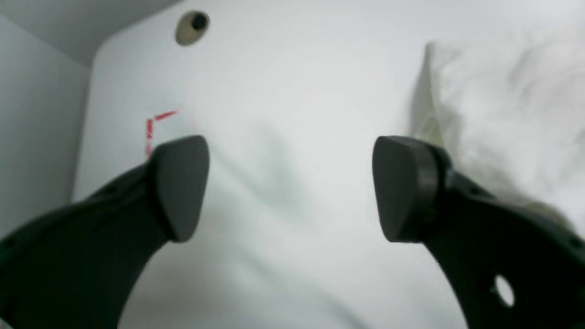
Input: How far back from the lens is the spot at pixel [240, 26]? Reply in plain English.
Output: 37.2 centimetres from the camera.
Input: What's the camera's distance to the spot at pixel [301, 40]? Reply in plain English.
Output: About 32.3 centimetres.
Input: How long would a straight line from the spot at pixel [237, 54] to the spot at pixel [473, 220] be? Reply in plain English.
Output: They're about 36.6 centimetres apart.
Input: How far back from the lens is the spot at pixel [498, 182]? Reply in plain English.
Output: Approximately 21.1 centimetres.
